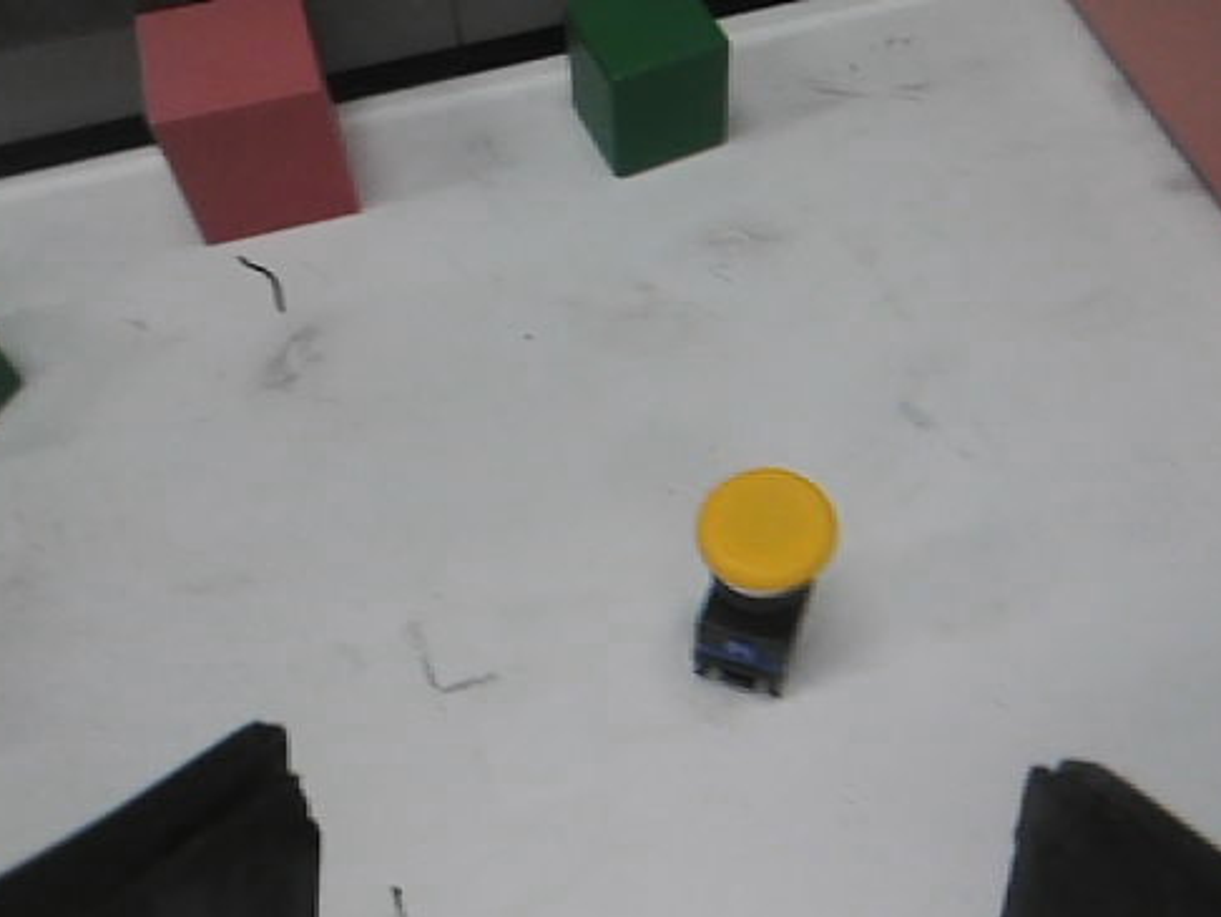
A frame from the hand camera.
| the yellow cap depth (from camera) | 32.8cm |
| the yellow cap width | 3.6cm |
